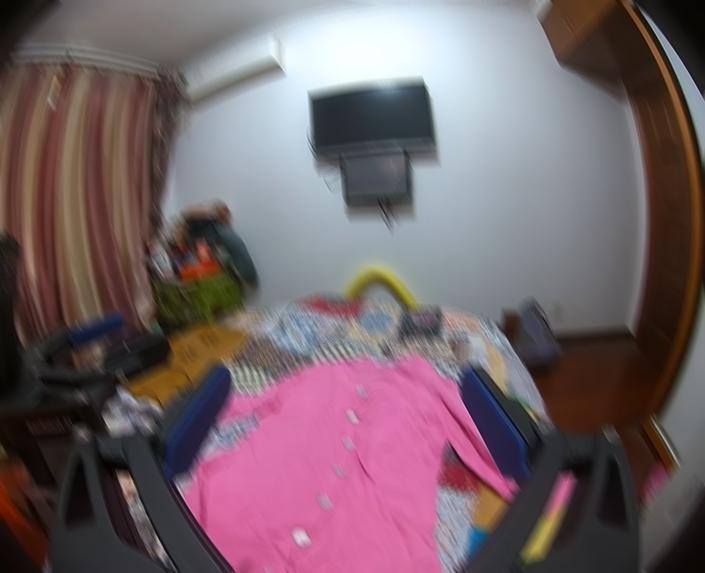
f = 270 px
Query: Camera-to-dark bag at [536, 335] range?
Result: 1.24 meters
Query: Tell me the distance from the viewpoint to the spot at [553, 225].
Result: 1.30 meters
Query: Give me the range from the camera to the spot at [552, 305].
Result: 1.43 meters
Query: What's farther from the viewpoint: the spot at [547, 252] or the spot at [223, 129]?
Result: the spot at [223, 129]
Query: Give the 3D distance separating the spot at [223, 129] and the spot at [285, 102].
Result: 0.54 meters
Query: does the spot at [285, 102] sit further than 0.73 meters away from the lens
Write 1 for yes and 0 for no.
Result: 1
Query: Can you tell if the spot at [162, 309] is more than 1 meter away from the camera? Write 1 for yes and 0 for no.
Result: 1
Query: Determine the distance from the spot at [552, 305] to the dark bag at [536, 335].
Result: 0.41 meters
